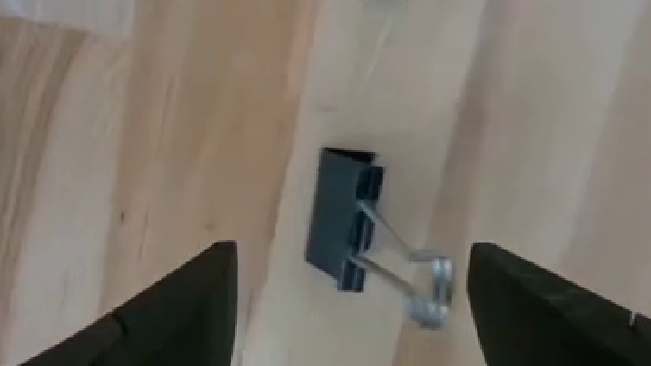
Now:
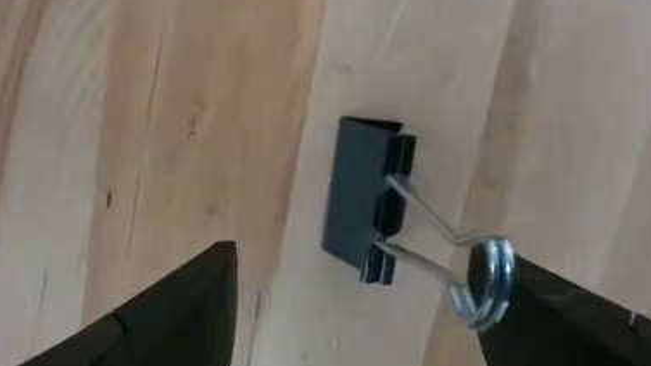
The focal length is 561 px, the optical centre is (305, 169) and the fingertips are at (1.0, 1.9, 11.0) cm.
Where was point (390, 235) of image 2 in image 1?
[361, 250]
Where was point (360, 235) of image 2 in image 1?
[336, 250]
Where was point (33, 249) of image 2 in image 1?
[57, 255]
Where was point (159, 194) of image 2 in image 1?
[166, 211]
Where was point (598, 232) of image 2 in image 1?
[549, 247]
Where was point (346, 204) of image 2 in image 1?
[325, 223]
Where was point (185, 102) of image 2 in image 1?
[190, 134]
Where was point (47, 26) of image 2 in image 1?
[74, 70]
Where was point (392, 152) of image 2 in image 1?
[364, 181]
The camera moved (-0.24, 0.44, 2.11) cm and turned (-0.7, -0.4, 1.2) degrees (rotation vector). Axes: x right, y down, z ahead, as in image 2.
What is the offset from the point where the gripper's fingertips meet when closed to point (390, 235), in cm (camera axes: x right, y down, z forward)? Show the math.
Match in image 1: (361, 250)
Lens distortion: small
Without the rotation = (361, 250) rotated by (0.7, 0.4, -1.2) degrees = (366, 242)
Disparity in x = 366 - 390 = -24 px
Pixels from centre = 366 - 305 = 61 px
Depth = (focal length * move right - pixels from centre * move ahead) / disparity = (561 * (-0.24) - 61 * 2.11) / (-24) = (-134.64 - 128.71) / (-24) = -263.35 / (-24) = 11.0 cm
Right of the camera = (x - centre x) * depth / focal length = (390 - 305) * 11.0 / 561 = 1.7 cm
Down from the camera = (y - centre y) * depth / focal length = (235 - 169) * 11.0 / 561 = 1.3 cm
Offset = (right, down, depth) - fingertips = (1.7, 1.3, 11.0) - (1.0, 1.9, 11.0) = (0.7, -0.6, 0.0) cm
Between the fingers? yes
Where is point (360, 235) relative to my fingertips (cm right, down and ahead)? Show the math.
Match in image 1: (336, 250)
Lens distortion: small
Without the rotation = (336, 250) rotated by (0.7, 0.4, -1.2) degrees = (341, 242)
Disparity in x = 341 - 360 = -19 px
Pixels from centre = 341 - 305 = 36 px
Depth = (focal length * move right - pixels from centre * move ahead) / disparity = (561 * (-0.24) - 36 * 2.11) / (-19) = (-134.64 - 75.96) / (-19) = -210.6 / (-19) = 11.1 cm
Right of the camera = (x - centre x) * depth / focal length = (360 - 305) * 11.1 / 561 = 1.1 cm
Down from the camera = (y - centre y) * depth / focal length = (235 - 169) * 11.1 / 561 = 1.3 cm
Offset = (right, down, depth) - fingertips = (1.1, 1.3, 11.1) - (1.0, 1.9, 11.0) = (0.1, -0.6, 0.1) cm
Between the fingers? yes
